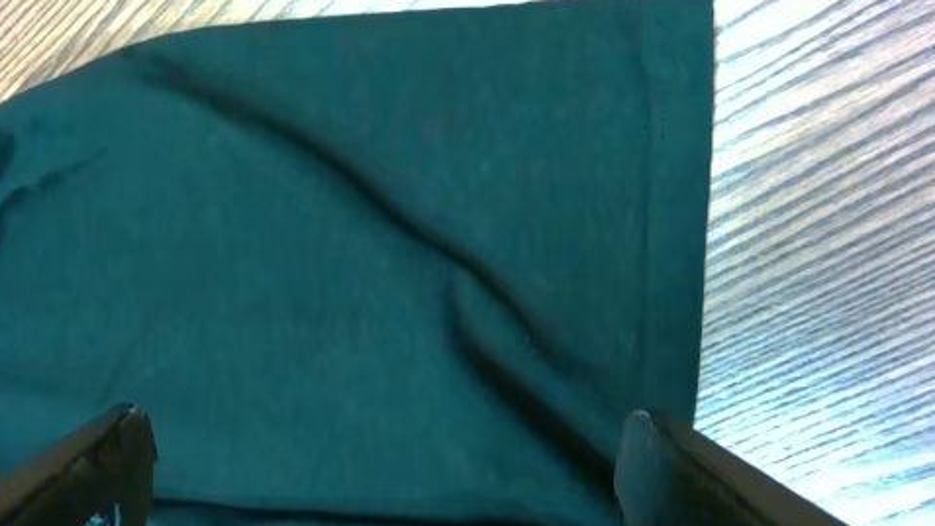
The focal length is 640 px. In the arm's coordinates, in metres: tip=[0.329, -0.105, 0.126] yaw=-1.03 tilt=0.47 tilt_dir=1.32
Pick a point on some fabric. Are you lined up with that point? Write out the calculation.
Fabric: pixel (322, 232)
Spot straight below the gripper: (516, 273)
Offset right in the image ≈ -0.072 m
Offset up in the image ≈ 0.010 m
Image right, in the arm's axes = (cos(yaw), sin(yaw)) = (cos(-1.03), sin(-1.03)) = (0.515, -0.857)
Image up, in the arm's axes = (-sin(yaw), cos(yaw)) = (0.857, 0.515)
Move = offset right · image right + offset up · image up = -0.072 · (0.515, -0.857) + 0.010 · (0.857, 0.515) = (-0.029, 0.067) m
Target = tip + move = (0.329, -0.105) + (-0.029, 0.067) = (0.300, -0.038) m
Distance to move = √((-0.029)² + 0.067²) = 0.073 m
Lined up (within 0.02 m)? 0.073 ≥ 0.02, so no
